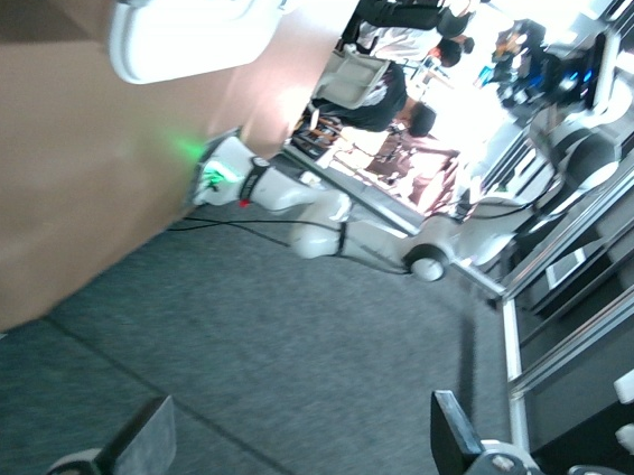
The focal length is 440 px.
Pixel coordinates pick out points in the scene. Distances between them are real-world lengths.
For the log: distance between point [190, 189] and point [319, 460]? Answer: roughly 30.0 inches
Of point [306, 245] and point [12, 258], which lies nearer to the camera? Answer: Point [12, 258], I think.
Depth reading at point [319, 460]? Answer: It's 38.3 inches away.
